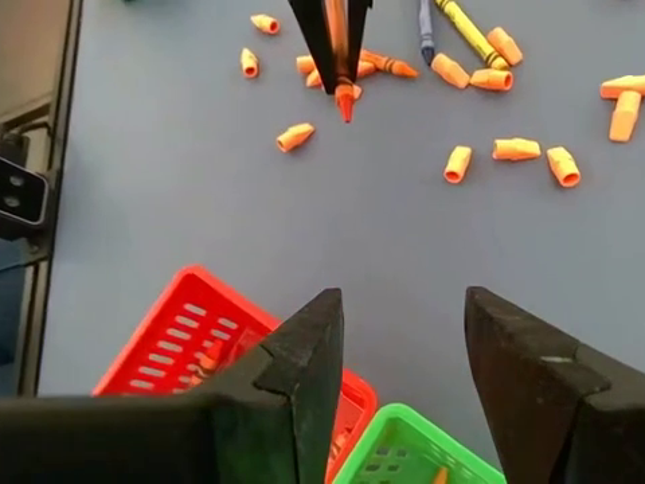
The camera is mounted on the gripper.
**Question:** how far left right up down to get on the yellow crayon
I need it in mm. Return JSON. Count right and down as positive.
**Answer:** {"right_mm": 59, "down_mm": -75}

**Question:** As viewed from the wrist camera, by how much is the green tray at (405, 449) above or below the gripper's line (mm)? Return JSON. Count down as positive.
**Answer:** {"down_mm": 84}

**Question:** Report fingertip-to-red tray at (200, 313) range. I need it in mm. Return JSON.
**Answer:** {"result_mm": 146}

